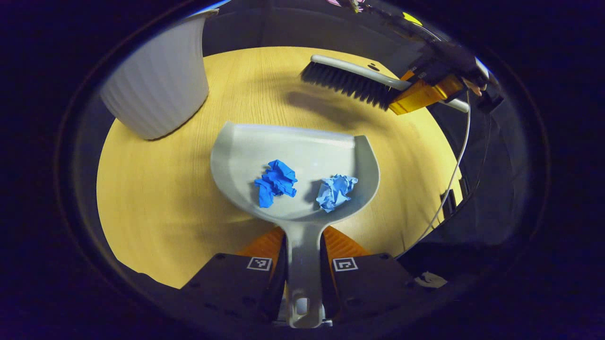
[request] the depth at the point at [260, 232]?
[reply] From where the picture was taken, the point at [260, 232] is about 149 millimetres away.
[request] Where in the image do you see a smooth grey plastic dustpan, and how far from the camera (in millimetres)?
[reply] [293, 156], 172 millimetres
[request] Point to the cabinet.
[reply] I can't tell, because I don't see any cabinet.
